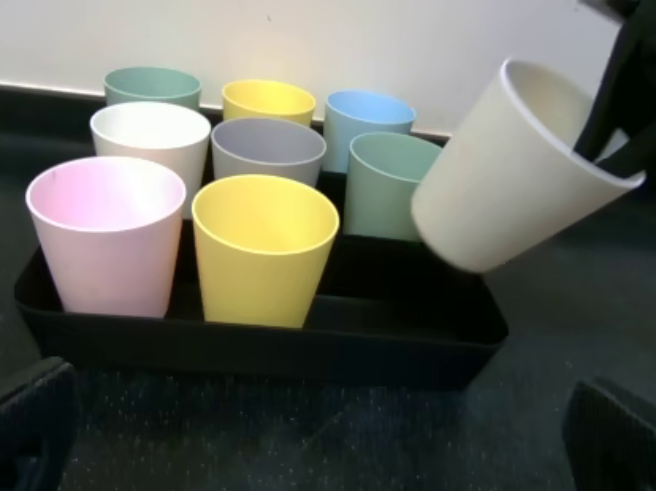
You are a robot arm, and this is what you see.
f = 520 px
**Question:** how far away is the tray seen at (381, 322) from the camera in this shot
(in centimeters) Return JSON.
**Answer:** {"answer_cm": 34.1}

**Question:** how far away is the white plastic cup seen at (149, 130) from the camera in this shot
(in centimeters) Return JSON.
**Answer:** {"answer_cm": 37.1}

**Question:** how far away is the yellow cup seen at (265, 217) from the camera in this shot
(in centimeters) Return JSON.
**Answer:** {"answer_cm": 30.7}

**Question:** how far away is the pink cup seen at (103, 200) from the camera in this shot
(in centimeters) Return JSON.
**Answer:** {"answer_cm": 29.0}

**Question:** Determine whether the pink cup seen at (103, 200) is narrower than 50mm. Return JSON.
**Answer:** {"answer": false}

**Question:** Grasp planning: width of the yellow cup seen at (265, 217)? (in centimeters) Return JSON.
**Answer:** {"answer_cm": 6.4}

